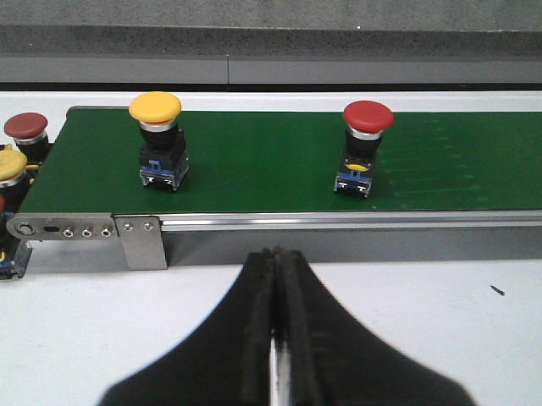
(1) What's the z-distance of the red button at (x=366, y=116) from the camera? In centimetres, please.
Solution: 31.8 cm or so.
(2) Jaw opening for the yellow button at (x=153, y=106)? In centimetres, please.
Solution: roughly 3.8 cm
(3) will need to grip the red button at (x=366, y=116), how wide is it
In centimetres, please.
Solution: Probably around 3.7 cm.
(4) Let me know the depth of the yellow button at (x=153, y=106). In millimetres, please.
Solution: About 309 mm from the camera.
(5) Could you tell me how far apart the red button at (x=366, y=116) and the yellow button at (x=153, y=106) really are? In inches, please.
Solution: approx 6.3 in
